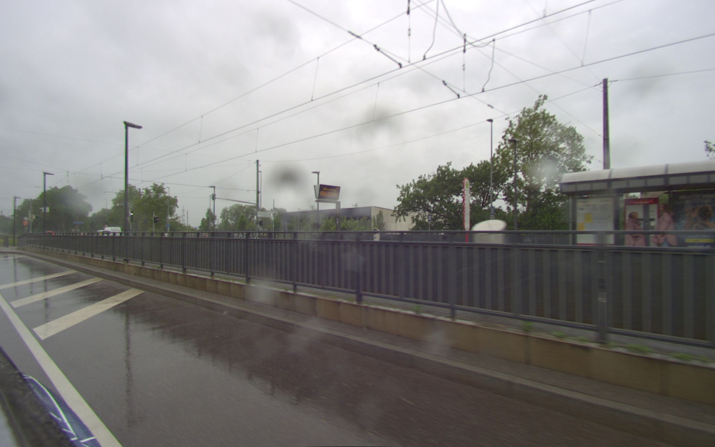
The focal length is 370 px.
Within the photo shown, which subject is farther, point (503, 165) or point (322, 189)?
point (503, 165)

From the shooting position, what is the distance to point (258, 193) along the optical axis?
54.6 meters

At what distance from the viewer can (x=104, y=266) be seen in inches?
509

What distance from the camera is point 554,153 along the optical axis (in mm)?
26066

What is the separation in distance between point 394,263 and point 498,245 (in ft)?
40.8

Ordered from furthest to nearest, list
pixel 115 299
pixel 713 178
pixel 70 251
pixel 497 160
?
pixel 497 160 → pixel 70 251 → pixel 115 299 → pixel 713 178

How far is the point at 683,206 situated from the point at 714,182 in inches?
39.0

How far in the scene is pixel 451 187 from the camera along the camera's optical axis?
110 feet

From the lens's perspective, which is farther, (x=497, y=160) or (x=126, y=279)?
(x=497, y=160)

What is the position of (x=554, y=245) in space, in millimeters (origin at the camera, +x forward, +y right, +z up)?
(14236, 7762, -863)

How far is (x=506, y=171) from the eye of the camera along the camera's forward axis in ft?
111

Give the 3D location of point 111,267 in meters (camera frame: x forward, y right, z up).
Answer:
(12.52, -8.10, -1.48)

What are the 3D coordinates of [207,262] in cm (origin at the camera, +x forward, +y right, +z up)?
(808, -313, -84)

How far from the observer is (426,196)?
33418 mm

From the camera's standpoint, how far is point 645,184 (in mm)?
10994

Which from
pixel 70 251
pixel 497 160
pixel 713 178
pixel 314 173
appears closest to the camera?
pixel 713 178

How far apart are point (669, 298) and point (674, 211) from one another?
10.9 m

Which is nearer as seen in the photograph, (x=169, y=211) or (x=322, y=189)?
(x=322, y=189)

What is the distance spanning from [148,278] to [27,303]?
260 cm

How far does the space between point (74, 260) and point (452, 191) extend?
28.0m

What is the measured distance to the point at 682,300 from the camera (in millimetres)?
2873

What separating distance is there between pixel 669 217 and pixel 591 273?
10.6 meters

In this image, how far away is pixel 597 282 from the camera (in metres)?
3.25
